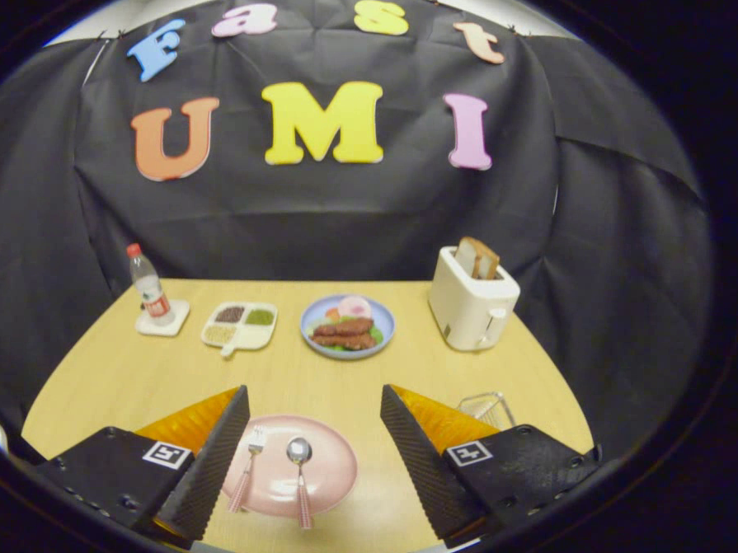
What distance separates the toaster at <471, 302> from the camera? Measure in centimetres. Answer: Depth: 46.2 cm.
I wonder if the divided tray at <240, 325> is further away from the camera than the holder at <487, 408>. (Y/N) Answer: Y
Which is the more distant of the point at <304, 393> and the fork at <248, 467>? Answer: My answer is the point at <304, 393>.
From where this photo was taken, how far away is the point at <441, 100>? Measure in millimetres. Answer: Depth: 618 mm.
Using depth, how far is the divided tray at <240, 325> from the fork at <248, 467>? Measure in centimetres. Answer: Just about 34.7 cm.
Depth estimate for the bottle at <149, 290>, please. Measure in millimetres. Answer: It's 408 mm away.
